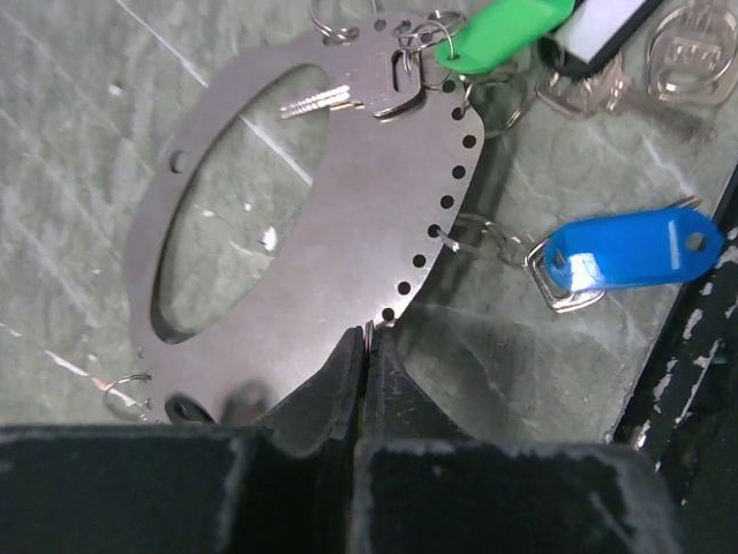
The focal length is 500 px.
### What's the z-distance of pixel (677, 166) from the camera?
14.4 centimeters

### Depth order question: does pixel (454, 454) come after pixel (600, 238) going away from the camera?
no

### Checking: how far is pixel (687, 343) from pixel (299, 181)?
13.8 centimeters

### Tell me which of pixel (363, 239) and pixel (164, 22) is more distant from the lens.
pixel (164, 22)

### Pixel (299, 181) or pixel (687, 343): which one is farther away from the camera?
pixel (299, 181)

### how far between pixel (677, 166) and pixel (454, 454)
14.8 centimeters

